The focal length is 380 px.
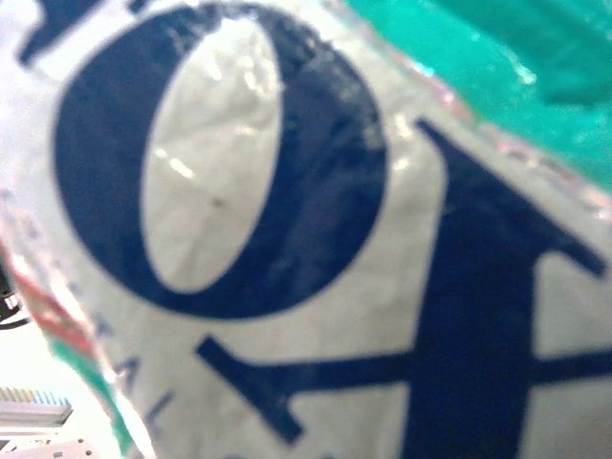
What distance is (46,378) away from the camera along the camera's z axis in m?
0.68

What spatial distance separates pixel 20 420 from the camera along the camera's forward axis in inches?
26.12

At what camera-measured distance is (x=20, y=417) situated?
0.67 m

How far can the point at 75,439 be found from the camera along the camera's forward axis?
1.395 ft
